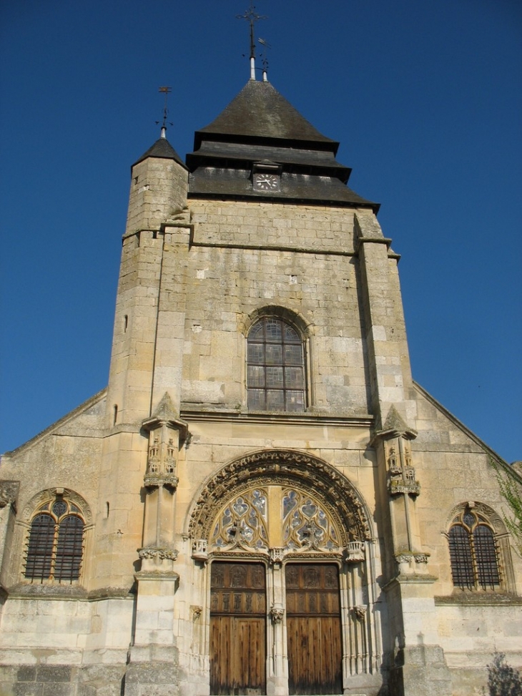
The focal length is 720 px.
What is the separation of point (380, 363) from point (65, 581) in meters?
6.77

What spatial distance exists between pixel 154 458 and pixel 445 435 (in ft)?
17.9

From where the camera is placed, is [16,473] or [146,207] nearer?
[16,473]

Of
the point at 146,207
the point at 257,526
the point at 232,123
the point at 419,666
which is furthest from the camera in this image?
the point at 232,123

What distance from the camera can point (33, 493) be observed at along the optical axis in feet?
39.6

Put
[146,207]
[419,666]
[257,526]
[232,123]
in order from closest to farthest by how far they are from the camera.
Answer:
[419,666] < [257,526] < [146,207] < [232,123]

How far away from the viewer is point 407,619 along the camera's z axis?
36.3 ft

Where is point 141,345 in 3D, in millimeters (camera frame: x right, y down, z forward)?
(-2185, -52, 13273)

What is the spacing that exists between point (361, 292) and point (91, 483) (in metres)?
6.73

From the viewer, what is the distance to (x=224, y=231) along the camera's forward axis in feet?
51.7

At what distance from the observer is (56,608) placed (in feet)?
36.9

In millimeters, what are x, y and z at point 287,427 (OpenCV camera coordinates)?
(492, 1457, 13281)

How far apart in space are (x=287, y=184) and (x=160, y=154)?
320cm

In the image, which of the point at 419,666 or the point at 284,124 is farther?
the point at 284,124

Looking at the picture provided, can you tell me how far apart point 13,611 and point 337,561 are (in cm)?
539

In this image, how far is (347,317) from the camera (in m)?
14.9

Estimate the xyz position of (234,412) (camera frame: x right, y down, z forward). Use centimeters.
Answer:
(-47, 117, 1310)

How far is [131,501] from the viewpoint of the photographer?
1187 centimetres

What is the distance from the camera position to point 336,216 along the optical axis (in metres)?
16.5

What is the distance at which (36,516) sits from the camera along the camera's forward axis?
39.5 ft

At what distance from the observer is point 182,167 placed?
53.7 ft

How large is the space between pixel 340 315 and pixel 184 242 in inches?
137
